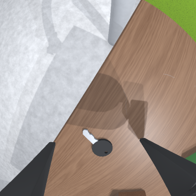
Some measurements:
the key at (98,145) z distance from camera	125 mm
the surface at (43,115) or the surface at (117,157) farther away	the surface at (43,115)
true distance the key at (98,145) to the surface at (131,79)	84 mm
